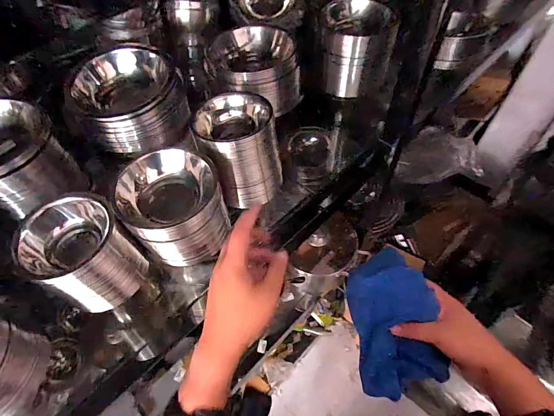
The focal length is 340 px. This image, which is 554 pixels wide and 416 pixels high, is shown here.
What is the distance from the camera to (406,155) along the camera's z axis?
48.65 inches

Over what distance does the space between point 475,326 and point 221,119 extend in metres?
0.43

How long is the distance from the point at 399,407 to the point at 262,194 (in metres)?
1.12

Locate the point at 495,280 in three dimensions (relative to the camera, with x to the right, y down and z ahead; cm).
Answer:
(69.2, 23.0, 113.7)

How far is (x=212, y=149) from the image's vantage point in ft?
1.60

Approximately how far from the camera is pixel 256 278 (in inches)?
14.02

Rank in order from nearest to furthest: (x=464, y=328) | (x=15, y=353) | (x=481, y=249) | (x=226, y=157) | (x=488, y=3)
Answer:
(x=15, y=353) < (x=464, y=328) < (x=226, y=157) < (x=488, y=3) < (x=481, y=249)

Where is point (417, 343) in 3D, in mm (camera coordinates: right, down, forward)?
(167, 163, 424)

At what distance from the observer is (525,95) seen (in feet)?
4.73

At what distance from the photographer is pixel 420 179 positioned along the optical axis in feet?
4.08

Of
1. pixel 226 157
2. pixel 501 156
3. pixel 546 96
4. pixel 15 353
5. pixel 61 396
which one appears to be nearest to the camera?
pixel 15 353

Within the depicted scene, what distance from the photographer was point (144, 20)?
62.9 centimetres

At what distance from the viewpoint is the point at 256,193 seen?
57.1cm

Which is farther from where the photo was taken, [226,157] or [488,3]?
[488,3]

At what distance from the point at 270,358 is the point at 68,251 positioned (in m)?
1.00

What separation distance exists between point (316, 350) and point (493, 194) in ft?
2.81

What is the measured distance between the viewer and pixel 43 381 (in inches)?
29.16

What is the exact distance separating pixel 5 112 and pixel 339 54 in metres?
0.58

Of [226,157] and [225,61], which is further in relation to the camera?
[225,61]

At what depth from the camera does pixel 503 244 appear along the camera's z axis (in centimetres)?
116.5

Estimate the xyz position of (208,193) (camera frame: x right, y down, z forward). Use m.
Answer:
(-0.091, -0.019, 0.443)

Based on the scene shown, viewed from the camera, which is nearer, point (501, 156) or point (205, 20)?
point (205, 20)

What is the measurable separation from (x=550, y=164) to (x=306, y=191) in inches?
29.43
